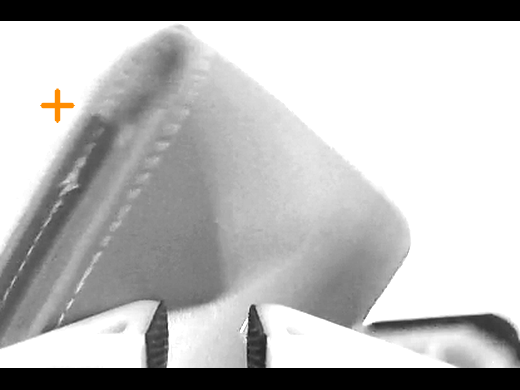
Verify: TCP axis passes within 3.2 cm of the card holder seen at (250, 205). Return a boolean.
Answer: True
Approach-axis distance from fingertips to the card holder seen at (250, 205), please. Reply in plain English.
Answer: 1.5 cm forward.
